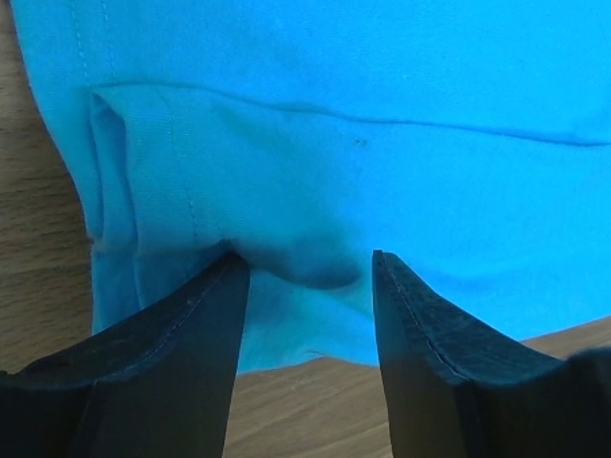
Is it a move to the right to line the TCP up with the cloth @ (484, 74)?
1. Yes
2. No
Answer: 1
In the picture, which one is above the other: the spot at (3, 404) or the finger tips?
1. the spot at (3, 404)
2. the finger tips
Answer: 2
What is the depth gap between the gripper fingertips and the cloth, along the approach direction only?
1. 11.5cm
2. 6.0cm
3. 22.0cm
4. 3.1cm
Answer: 2
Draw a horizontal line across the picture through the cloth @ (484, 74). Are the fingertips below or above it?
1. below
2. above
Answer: 1
